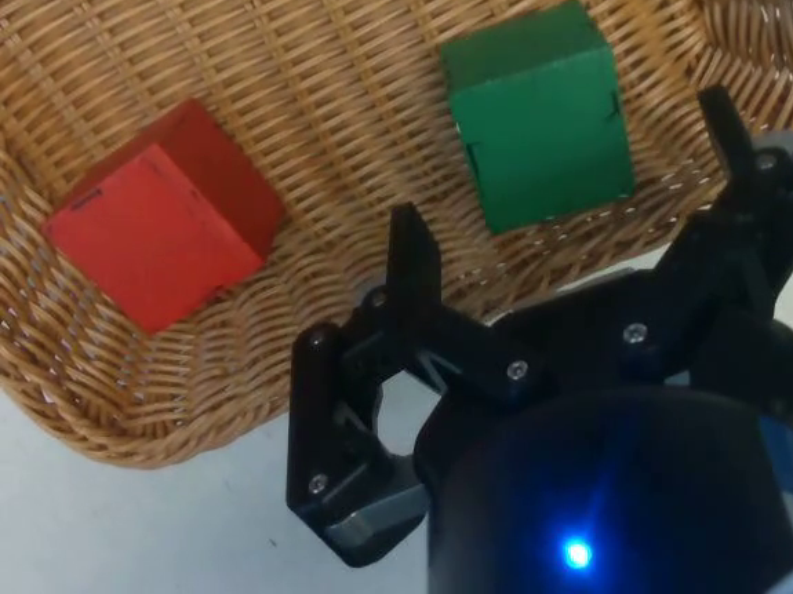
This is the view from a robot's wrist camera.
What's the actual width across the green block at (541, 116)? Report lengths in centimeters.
4.8
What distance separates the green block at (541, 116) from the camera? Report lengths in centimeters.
25.2
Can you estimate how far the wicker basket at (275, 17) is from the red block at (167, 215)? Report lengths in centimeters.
8.0
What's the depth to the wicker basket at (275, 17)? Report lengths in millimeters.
286
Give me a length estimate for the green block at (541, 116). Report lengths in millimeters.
70
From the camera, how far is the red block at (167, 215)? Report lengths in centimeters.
25.8
